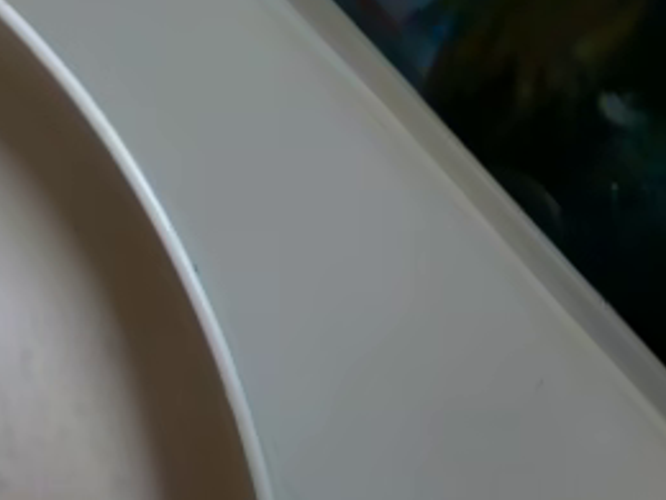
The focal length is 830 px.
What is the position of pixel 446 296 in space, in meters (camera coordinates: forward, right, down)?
(0.526, 0.070, 0.029)

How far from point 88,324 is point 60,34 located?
544mm

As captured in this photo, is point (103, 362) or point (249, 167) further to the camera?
point (249, 167)

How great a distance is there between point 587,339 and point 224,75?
0.289 meters

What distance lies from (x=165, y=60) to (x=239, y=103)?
0.210ft

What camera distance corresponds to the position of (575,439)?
1.665ft

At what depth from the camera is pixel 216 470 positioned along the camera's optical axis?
9.6 cm

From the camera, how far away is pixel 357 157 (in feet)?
1.774

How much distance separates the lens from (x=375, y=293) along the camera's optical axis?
1.760 feet

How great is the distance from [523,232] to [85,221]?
45.3 cm

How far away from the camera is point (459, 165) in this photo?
537 mm

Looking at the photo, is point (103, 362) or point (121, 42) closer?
point (103, 362)

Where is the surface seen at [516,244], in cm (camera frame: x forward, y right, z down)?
(52.6, 11.2, -0.3)

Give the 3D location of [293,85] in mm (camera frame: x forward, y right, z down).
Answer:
(551, -27, -108)

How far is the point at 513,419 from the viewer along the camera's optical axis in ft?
1.692

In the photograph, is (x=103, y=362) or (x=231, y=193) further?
(x=231, y=193)

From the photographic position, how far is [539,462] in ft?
1.679

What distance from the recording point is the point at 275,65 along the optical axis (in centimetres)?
55.4

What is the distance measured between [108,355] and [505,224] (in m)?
0.449

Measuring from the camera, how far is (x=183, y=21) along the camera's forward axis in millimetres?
570
